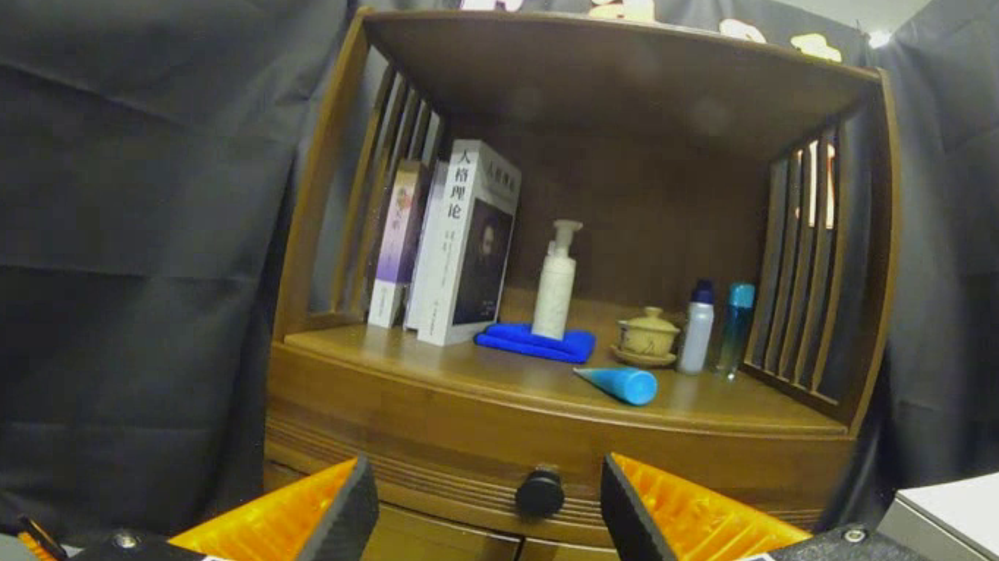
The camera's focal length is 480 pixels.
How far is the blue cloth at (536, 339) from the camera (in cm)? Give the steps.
Physical span ≈ 13.7 cm
Opposite edges: (484, 331), (592, 349)
Apparent span = √((592 - 484)² + (349 - 331)²) = 109 px
Depth = focal length · physical span / apparent span = 480 · 13.7 / 109 = 60.3 cm
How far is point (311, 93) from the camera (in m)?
1.18
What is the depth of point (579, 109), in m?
0.63
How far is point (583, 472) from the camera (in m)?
0.34
